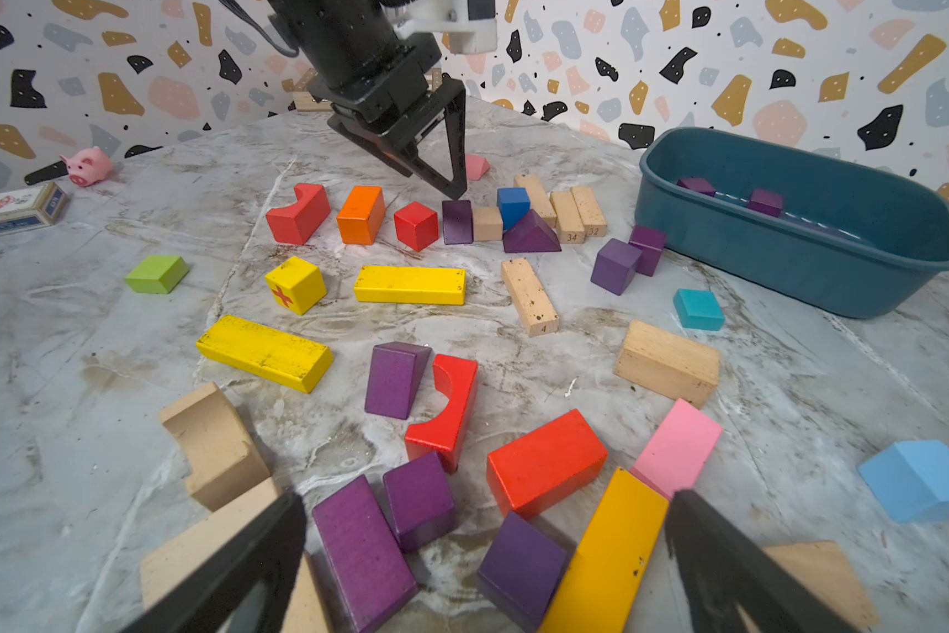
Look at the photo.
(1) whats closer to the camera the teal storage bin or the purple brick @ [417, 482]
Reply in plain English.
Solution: The purple brick, I think.
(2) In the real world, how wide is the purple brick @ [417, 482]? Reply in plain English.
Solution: Somewhere near 2.9 cm.
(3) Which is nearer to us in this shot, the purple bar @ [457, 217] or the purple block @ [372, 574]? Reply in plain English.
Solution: The purple block sits closer.
